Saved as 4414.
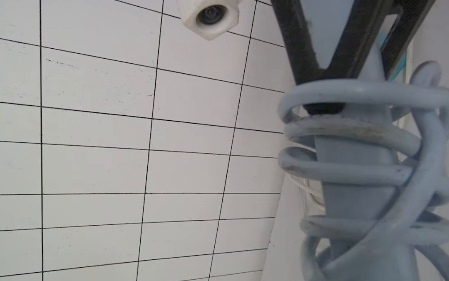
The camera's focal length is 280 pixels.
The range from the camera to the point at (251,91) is 21.3 in.
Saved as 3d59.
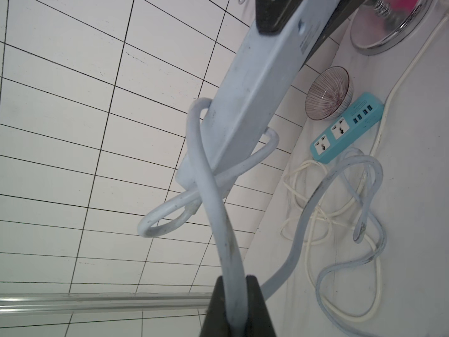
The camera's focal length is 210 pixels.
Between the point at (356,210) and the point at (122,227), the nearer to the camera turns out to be the point at (356,210).
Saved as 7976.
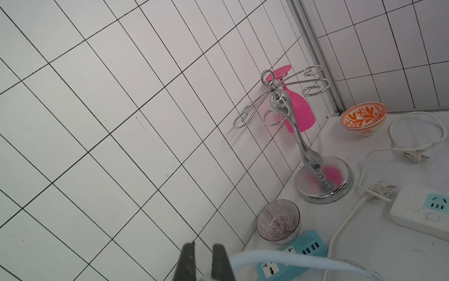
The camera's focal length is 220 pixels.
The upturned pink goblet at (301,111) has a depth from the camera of 24.7 in.
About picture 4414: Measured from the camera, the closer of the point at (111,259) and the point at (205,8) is the point at (205,8).
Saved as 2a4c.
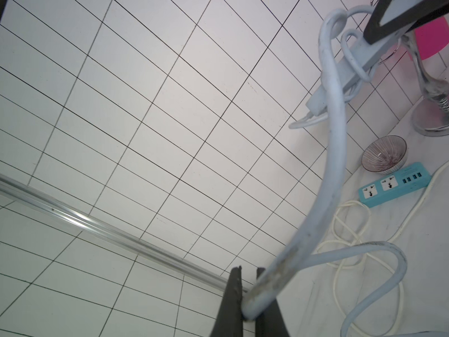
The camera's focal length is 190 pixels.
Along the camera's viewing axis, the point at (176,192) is 23.2 in out.
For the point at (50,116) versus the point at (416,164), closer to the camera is the point at (416,164).
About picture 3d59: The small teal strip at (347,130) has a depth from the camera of 15.8 in.
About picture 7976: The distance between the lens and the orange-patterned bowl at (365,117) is 28.1 in.
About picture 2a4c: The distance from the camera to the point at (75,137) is 20.6 in.
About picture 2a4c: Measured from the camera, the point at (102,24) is 17.5 in away.
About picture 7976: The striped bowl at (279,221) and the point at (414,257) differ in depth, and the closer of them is the point at (414,257).
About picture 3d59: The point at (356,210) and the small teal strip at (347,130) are 5.7 in apart.
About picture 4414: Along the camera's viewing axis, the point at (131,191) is 19.0 in out.
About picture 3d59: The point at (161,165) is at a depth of 19.8 in.
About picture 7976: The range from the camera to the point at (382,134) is 26.1 in.
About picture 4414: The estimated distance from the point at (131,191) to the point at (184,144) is 4.8 in.
